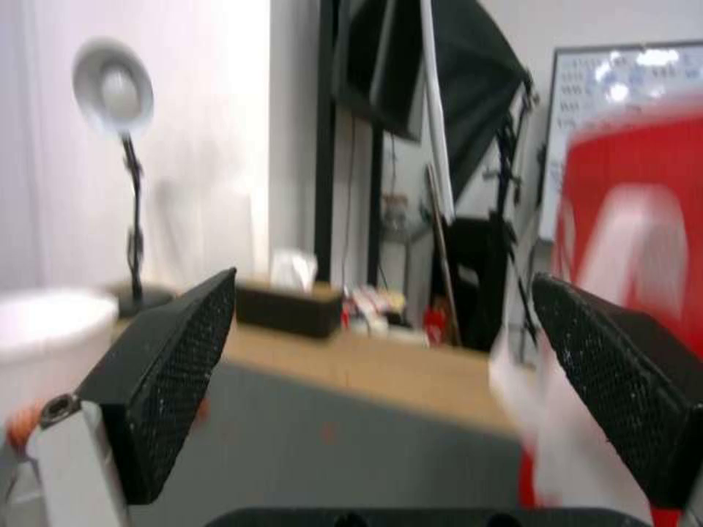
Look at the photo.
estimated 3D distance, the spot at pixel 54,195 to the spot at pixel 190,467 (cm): 109
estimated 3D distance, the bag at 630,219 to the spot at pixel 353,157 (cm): 112
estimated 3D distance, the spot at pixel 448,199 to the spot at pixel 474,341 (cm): 123
